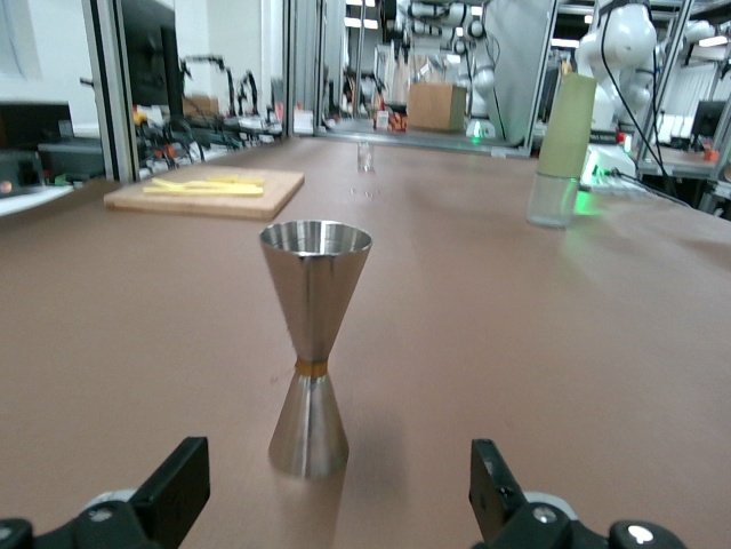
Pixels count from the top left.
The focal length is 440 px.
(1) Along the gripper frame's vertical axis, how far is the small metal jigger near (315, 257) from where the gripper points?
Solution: up: 69 millimeters
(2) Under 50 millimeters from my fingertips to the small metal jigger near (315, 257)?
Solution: no
